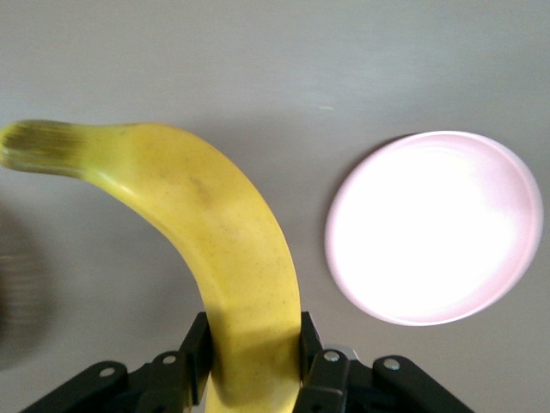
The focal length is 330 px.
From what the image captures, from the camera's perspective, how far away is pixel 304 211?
1.103 feet

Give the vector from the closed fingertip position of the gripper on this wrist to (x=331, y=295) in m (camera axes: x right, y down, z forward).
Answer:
(0.069, 0.035, 0.196)

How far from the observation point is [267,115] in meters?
0.31

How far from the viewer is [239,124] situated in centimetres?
31.5

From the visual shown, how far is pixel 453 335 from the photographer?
37.0 cm

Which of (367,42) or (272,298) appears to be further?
(367,42)

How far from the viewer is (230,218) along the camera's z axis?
0.391 feet

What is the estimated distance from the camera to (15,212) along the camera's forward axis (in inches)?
13.49

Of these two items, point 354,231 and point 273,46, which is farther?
point 354,231

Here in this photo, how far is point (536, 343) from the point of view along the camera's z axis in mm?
371

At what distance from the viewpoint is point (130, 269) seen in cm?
35.7

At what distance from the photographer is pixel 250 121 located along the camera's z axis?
315mm

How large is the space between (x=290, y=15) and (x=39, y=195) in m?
0.30

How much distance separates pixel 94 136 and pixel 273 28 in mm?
232

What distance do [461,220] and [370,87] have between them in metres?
0.16

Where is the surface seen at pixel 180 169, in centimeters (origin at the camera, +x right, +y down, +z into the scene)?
(-3.4, -1.3, 11.5)

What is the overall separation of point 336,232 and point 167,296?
0.647ft

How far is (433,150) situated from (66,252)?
0.39 m

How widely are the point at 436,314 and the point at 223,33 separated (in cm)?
34.7

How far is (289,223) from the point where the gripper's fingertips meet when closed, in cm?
18.3

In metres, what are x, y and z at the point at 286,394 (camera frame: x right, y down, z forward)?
(0.004, 0.076, 0.135)

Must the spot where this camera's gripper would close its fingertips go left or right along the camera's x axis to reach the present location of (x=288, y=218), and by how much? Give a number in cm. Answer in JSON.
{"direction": "right", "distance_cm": 2.2}

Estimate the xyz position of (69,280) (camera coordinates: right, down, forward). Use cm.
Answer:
(-22.8, 7.9, 36.2)

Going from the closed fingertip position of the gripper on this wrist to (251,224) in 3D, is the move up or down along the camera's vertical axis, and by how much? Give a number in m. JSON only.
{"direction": "up", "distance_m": 0.054}

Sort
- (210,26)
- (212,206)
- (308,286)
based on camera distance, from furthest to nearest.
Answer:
1. (308,286)
2. (210,26)
3. (212,206)

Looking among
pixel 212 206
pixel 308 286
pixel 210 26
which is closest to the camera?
pixel 212 206

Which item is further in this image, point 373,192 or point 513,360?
point 513,360
